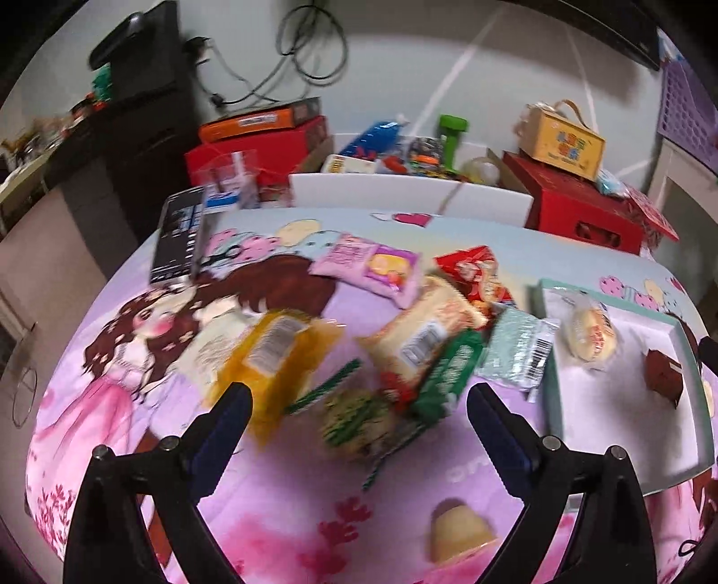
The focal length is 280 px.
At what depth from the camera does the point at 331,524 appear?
13.9cm

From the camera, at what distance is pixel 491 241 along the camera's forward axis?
13.38 inches

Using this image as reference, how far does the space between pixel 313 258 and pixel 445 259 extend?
0.149 meters

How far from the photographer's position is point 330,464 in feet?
0.554

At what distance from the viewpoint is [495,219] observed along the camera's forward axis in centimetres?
40.3

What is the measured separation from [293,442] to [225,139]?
622 mm

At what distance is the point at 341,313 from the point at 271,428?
124 millimetres

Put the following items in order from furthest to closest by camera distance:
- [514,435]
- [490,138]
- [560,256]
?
1. [490,138]
2. [560,256]
3. [514,435]

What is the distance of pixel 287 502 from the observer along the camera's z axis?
149 millimetres

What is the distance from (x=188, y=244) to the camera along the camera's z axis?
1.012 feet

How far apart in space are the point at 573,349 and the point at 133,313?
483 millimetres

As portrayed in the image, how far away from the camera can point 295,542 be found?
0.129 metres

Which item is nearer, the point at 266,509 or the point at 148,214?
the point at 266,509

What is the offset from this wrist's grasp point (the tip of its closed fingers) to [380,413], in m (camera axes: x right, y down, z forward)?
(0.016, 0.035, 0.044)

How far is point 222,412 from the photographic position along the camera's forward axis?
0.084 metres

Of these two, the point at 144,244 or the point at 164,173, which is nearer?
the point at 144,244

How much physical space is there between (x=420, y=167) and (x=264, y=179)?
346mm

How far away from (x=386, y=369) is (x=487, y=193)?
346mm

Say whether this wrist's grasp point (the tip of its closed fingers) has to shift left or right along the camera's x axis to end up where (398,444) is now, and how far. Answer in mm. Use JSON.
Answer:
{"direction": "right", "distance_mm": 28}

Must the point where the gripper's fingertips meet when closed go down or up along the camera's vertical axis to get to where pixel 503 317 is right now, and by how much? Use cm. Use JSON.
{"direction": "up", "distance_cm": 2.8}

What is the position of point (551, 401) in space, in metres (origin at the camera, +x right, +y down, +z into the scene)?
(0.157, 0.075, 0.175)

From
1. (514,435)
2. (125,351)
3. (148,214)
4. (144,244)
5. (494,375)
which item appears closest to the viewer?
(514,435)

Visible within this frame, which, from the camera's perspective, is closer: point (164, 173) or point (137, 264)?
point (137, 264)

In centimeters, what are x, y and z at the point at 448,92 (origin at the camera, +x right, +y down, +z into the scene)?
(22.1, -52.5, 49.0)

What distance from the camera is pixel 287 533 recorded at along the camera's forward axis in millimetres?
133

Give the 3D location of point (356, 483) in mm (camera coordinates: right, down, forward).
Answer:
(-1, 117, 159)

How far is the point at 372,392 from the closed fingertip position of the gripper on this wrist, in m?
0.058
